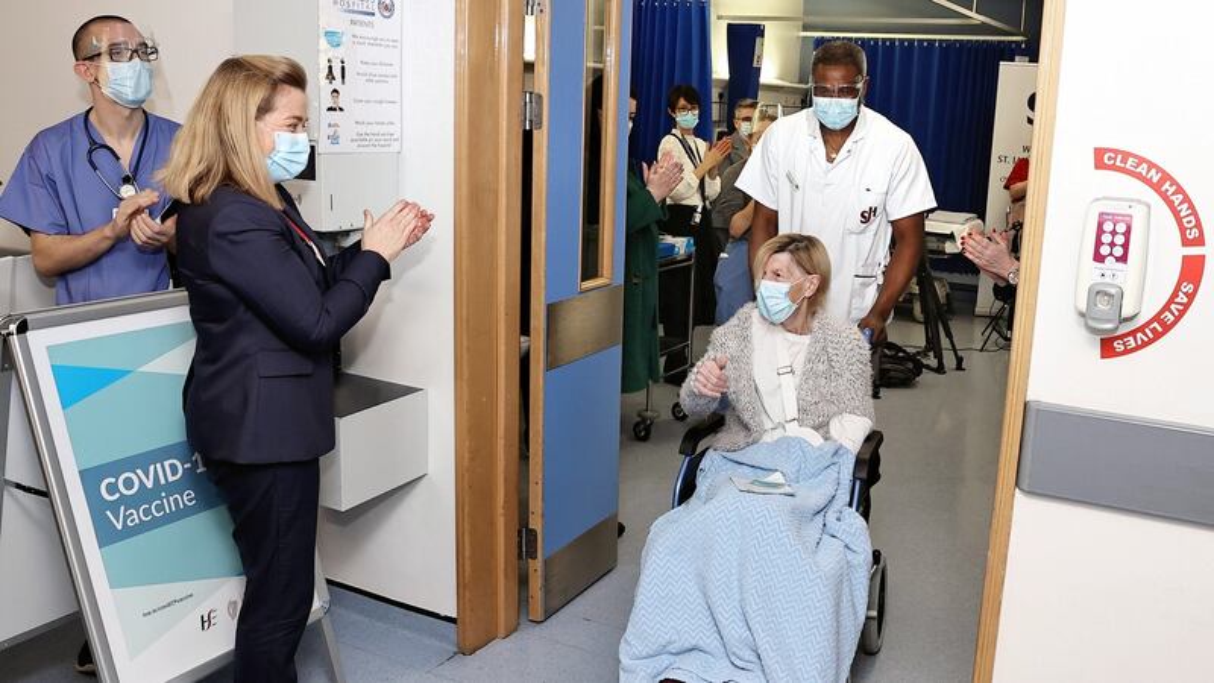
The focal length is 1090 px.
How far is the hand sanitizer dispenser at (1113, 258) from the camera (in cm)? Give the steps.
Opposite edges: (1119, 197), (1105, 336)
True size ≈ 23.6 cm
Apparent size = √((1119 - 1105)² + (336 - 197)²) = 140 px
Distance = focal length · true size / apparent size = 1090 · 23.6 / 140 = 183.7 cm
